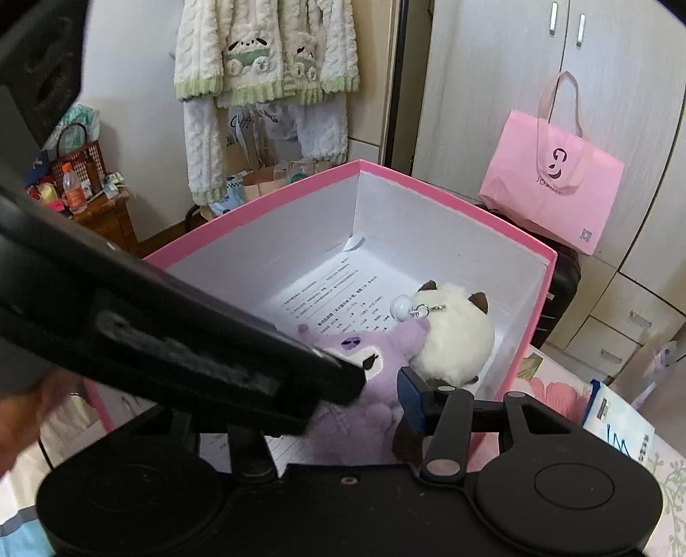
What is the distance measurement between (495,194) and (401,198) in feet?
1.67

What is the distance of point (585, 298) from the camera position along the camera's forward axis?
2.613 feet

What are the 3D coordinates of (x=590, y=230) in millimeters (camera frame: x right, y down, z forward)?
(551, -167, 557)

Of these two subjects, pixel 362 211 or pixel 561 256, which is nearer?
pixel 362 211

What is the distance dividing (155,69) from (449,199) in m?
1.36

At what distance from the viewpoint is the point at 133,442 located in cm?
5.6

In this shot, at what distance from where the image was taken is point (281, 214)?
249 millimetres

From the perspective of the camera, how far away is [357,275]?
33.2 cm

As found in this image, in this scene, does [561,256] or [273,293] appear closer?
[273,293]

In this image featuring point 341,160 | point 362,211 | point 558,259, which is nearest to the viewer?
point 362,211

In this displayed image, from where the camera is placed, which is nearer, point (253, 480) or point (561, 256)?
point (253, 480)

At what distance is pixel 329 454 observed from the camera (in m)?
0.18

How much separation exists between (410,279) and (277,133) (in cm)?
118.2

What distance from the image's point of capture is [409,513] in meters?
0.04

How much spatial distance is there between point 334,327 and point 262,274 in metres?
0.08

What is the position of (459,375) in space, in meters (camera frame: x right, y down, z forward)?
(0.077, 0.050, 0.207)

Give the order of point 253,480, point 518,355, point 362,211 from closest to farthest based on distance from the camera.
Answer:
point 253,480 → point 518,355 → point 362,211

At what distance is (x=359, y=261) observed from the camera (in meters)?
0.35

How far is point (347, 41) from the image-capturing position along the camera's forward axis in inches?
28.02

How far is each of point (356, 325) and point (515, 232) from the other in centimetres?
16.0

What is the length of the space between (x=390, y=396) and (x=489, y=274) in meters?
0.14

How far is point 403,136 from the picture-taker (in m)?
0.96

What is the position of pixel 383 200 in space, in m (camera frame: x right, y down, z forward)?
(0.035, -0.101, 0.300)
